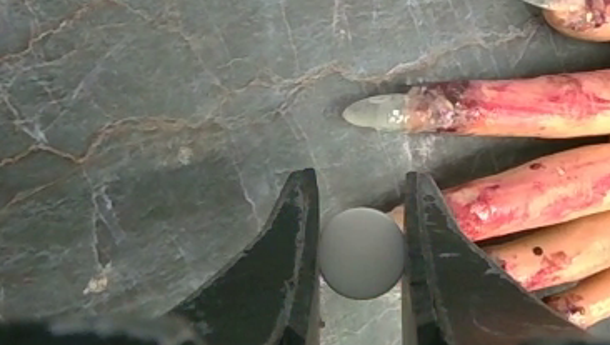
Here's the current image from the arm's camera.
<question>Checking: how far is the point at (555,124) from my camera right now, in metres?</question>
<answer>about 0.180 metres</answer>
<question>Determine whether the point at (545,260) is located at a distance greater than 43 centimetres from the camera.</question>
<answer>no</answer>
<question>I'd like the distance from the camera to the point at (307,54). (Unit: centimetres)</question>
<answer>about 17.4 centimetres</answer>
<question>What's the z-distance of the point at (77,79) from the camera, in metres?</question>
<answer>about 0.152 metres</answer>
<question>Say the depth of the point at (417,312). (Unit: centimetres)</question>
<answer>about 8.4 centimetres</answer>
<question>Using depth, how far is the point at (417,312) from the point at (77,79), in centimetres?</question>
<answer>about 9.6 centimetres</answer>
